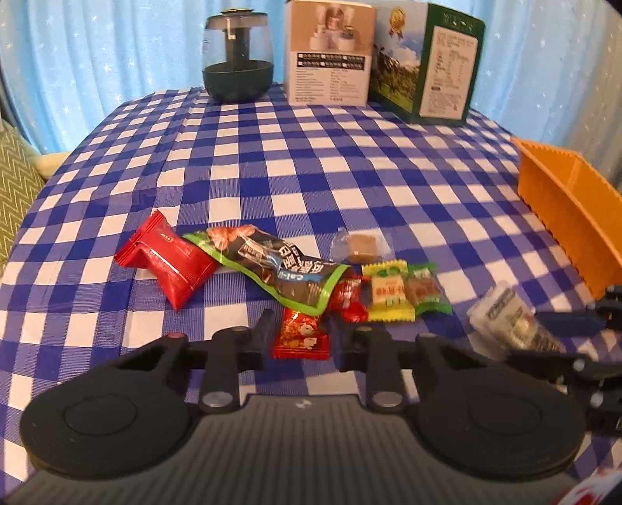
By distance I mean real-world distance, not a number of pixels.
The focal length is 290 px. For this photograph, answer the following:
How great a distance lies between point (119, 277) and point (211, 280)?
7.5cm

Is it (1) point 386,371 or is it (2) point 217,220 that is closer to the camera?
(1) point 386,371

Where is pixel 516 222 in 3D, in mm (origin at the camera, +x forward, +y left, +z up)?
(258, -238, 26)

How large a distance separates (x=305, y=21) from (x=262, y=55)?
0.11m

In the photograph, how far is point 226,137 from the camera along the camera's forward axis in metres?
0.34

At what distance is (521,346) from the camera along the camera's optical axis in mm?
128

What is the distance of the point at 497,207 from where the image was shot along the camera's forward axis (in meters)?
0.27

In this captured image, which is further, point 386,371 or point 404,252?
point 404,252

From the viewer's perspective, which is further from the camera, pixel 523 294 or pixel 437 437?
pixel 523 294

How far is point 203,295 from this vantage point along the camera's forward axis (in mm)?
185

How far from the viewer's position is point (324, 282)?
159mm

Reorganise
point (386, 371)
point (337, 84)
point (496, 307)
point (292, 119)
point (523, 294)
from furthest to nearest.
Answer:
point (337, 84), point (292, 119), point (523, 294), point (496, 307), point (386, 371)

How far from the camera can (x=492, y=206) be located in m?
0.27

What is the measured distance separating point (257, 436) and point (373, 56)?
56.3 centimetres

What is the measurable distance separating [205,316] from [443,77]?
449 millimetres

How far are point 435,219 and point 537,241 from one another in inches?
5.25

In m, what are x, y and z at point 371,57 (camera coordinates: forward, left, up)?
(0.389, -0.111, 0.306)

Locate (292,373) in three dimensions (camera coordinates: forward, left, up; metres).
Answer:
(0.152, 0.006, -0.072)

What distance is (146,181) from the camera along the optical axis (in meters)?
0.27

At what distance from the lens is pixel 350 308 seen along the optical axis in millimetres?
167

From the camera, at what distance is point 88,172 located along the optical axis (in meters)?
0.29

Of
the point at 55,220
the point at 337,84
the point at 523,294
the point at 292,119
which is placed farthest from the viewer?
the point at 337,84

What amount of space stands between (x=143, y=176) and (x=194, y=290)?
173mm
